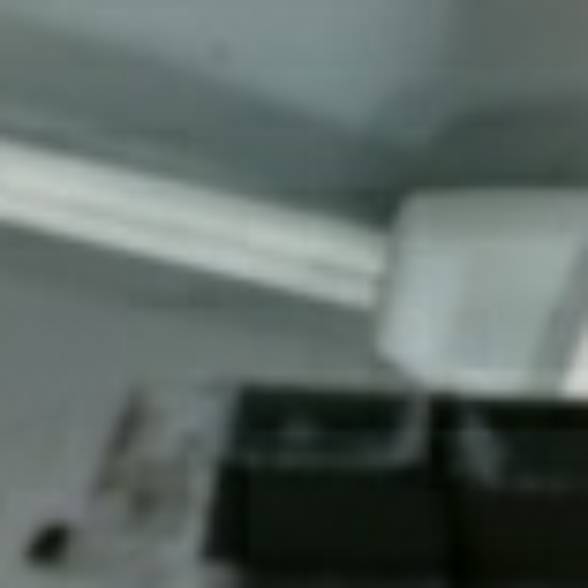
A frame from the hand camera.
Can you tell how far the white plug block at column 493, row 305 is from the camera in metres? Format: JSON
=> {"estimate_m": 0.088}
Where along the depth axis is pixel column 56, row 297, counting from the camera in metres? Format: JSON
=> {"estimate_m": 0.108}
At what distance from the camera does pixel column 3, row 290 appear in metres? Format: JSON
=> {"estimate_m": 0.108}
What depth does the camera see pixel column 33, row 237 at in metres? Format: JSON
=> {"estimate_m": 0.106}
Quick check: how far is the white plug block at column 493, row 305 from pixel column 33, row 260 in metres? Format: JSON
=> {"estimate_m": 0.044}
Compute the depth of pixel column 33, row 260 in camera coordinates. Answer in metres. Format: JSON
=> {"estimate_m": 0.107}
